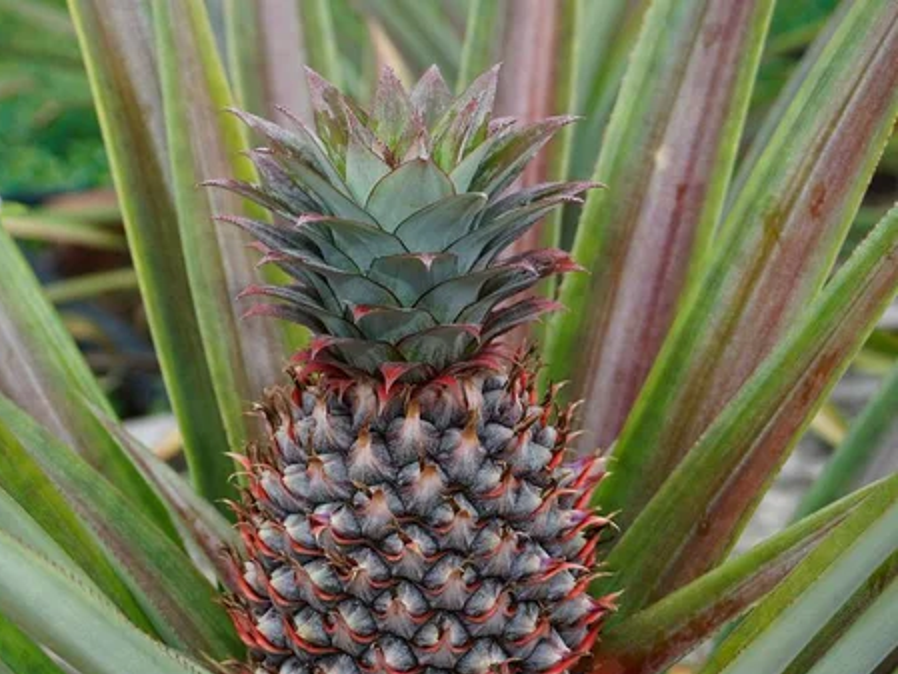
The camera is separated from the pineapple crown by 532 millimeters.
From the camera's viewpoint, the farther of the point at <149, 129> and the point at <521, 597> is the point at <149, 129>.
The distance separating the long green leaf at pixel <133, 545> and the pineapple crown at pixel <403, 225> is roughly 146 millimeters.
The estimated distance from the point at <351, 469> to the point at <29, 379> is 148 millimeters.
